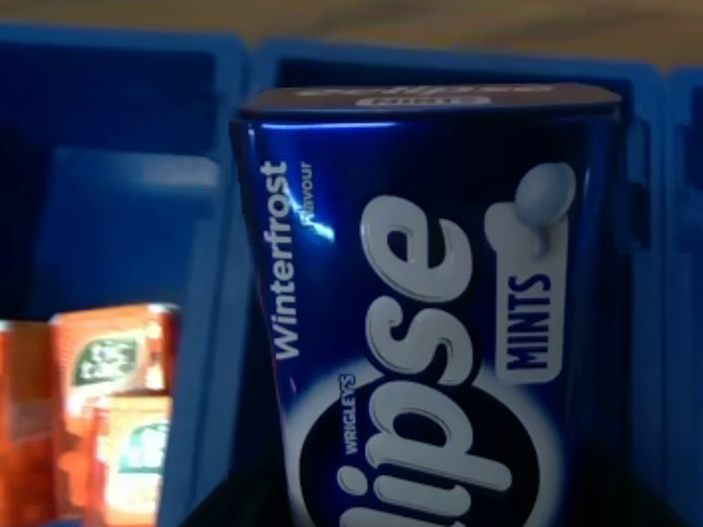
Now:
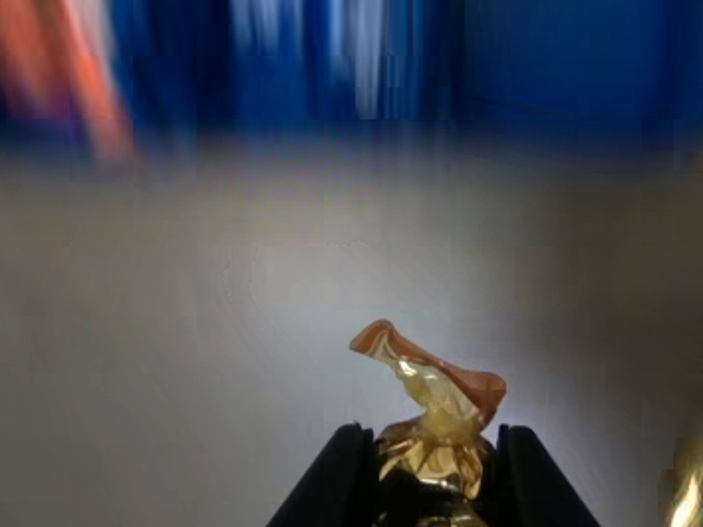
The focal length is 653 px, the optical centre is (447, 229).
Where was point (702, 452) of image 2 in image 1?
out of view
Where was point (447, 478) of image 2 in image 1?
moved
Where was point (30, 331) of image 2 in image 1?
out of view
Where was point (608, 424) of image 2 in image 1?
out of view
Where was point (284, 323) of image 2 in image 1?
out of view
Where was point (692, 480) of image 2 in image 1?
out of view
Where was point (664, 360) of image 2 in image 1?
out of view
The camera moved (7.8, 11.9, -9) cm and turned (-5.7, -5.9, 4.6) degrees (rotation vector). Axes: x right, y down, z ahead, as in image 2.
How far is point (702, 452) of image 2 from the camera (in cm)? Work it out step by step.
Same point in image 1: out of view, so can't triangulate
Estimated depth ≈ 28.1 cm
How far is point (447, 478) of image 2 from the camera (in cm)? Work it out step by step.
Same point in image 1: it moved, so can't triangulate
Estimated depth ≈ 8.1 cm
